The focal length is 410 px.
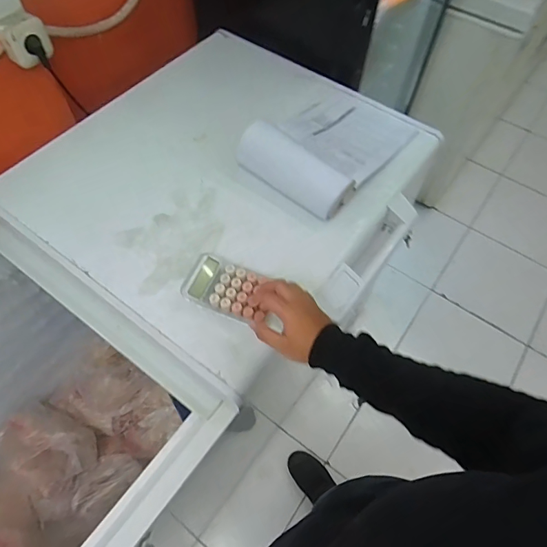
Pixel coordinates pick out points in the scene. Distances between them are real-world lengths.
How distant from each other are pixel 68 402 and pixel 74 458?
174mm

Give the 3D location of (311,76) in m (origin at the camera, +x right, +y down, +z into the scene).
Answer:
(0.093, -0.480, 1.003)

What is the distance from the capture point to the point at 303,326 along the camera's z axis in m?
0.532

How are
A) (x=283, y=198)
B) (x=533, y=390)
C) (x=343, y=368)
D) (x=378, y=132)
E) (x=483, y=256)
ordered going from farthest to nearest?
(x=483, y=256) > (x=533, y=390) > (x=378, y=132) > (x=283, y=198) > (x=343, y=368)

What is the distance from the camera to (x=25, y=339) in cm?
101.9

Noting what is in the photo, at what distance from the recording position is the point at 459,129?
1.777m

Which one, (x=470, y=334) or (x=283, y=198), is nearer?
(x=283, y=198)

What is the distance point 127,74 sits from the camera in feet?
3.658

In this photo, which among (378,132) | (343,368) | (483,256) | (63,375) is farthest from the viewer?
(483,256)

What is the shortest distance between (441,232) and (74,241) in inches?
60.53

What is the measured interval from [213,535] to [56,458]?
544 mm

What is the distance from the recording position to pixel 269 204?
784 millimetres

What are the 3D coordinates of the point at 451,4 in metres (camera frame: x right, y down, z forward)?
(0.536, -0.810, 1.242)

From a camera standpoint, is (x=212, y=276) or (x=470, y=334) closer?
(x=212, y=276)

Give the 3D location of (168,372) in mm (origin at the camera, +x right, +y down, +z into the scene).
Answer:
(-172, 162, 674)

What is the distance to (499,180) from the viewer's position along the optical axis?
6.678 feet

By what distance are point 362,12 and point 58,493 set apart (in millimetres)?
1333

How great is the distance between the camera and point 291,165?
761 mm

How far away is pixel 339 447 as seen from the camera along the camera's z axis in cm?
133.4

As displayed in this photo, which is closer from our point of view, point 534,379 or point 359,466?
point 359,466

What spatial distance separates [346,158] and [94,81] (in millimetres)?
722

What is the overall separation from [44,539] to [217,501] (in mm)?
478

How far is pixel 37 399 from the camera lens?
1.146 m
